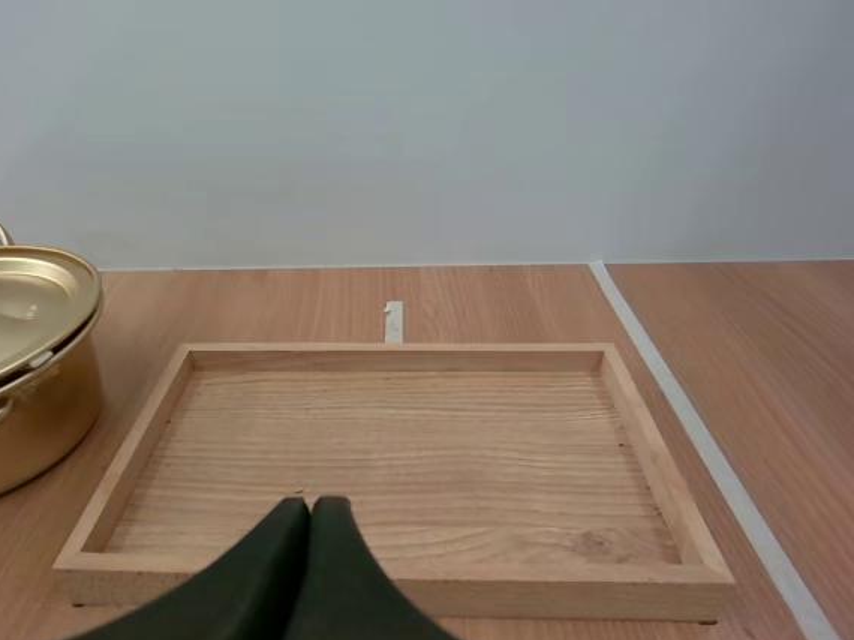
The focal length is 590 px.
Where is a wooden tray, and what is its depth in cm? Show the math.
Pixel: (510, 475)
Edge pixels: (107, 474), (685, 483)
Size in the image = √((685 − 107)² + (483 − 474)²) = 578 px
Physical size ≈ 26.0 cm
Distance from the camera = focal length × physical size ÷ size in the image = 590 × 26.0 ÷ 578 = 26.5 cm
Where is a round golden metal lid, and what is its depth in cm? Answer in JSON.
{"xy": [20, 299], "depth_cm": 31.1}
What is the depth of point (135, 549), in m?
0.253
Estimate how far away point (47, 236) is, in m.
0.480
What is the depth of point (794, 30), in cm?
37.2
